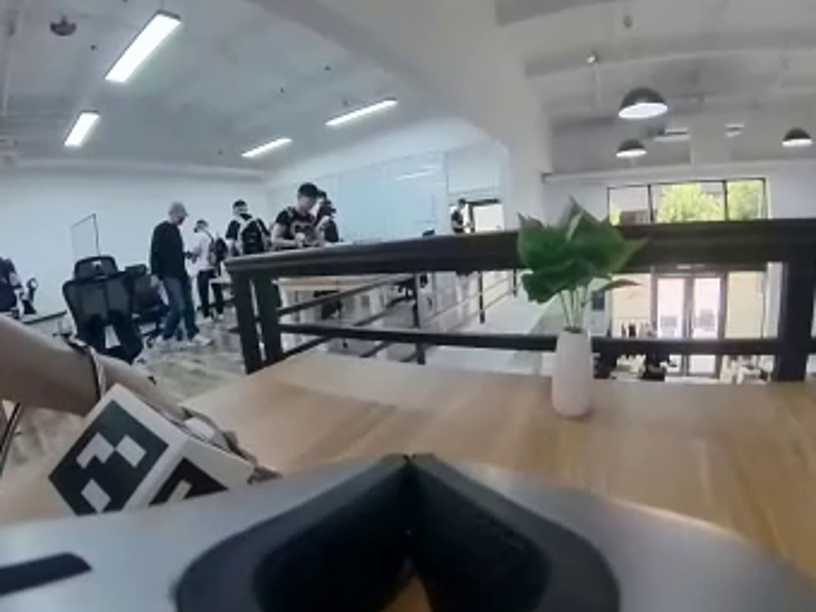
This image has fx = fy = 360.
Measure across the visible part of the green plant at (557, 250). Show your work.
Physical span ≈ 13.5 cm
Edges: (521, 221), (607, 290)
Span in pixels = √((607 − 521)² + (290 − 221)²) = 110 px
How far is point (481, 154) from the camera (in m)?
4.659
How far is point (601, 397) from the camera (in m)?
0.509
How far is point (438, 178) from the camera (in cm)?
484.9
